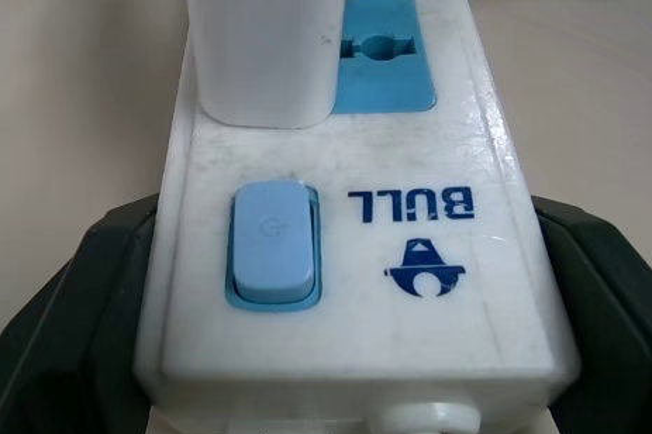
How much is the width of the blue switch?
1.2 centimetres.
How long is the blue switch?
1.8 centimetres.
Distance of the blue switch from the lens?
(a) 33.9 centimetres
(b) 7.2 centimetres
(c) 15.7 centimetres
(b) 7.2 centimetres
